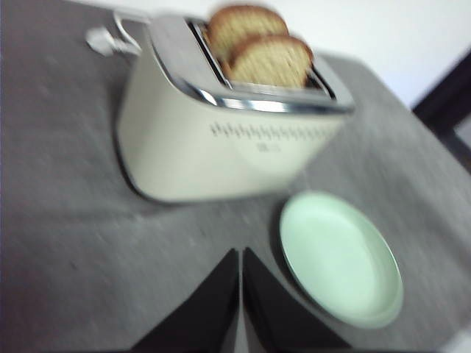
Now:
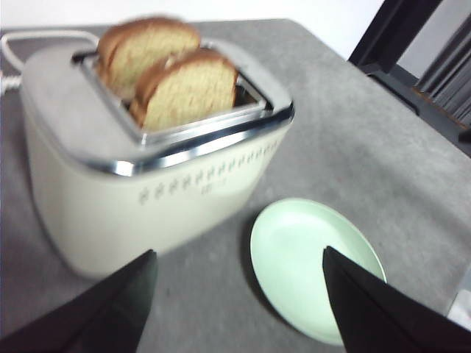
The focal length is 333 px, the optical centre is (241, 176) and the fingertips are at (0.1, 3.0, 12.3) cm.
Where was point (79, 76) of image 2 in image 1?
[190, 33]
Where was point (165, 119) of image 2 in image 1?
[245, 79]
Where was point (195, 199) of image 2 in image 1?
[252, 153]
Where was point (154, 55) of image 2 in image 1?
[250, 33]
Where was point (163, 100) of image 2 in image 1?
[248, 62]
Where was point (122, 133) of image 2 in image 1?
[213, 75]
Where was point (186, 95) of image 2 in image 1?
[267, 65]
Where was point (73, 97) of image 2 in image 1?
[184, 44]
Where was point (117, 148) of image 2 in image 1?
[208, 83]
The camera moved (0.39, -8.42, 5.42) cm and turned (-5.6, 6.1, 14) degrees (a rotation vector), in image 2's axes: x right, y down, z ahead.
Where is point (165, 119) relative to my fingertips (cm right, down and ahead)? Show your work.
In image 1: (245, 79)
Lens distortion: small
Without the rotation = (245, 79) rotated by (5.6, -6.1, -14) degrees = (181, 48)
Parallax in y = 48 - 119 = -71 px
Pixels from centre = 48 - 176 = -128 px
Depth = (focal length × move down - pixels from centre × move ahead) / parallax = (333 × (-8.42) - (-128) × 5.42) / (-71) = (-2803.86 - (-693.76)) / (-71) = -2110.1 / (-71) = 29.7 cm
Right of the camera = (x - centre x) × depth / focal length = (165 - 241) × 29.7 / 333 = -6.8 cm
Down from the camera = (y - centre y) × depth / focal length = (119 - 176) × 29.7 / 333 = -5.1 cm
From the fingertips = (right, down, depth) - fingertips = (-6.8, -5.1, 29.7) - (0.1, 3.0, 12.3) = (-6.9, -8.1, 17.4) cm
Is that point where the fingertips would close? no
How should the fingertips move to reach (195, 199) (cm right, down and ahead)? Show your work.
In image 1: (252, 153)
Lens distortion: small
Without the rotation = (252, 153) rotated by (5.6, -6.1, -14) degrees = (207, 122)
Parallax in y = 122 - 199 = -77 px
Pixels from centre = 122 - 176 = -54 px
Depth = (focal length × move down - pixels from centre × move ahead) / parallax = (333 × (-8.42) - (-54) × 5.42) / (-77) = (-2803.86 - (-292.68)) / (-77) = -2511.18 / (-77) = 32.6 cm
Right of the camera = (x - centre x) × depth / focal length = (195 - 241) × 32.6 / 333 = -4.5 cm
Down from the camera = (y - centre y) × depth / focal length = (199 - 176) × 32.6 / 333 = 2.3 cm
From the fingertips = (right, down, depth) - fingertips = (-4.5, 2.3, 32.6) - (0.1, 3.0, 12.3) = (-4.6, -0.7, 20.3) cm
Is that point where the fingertips would close? no
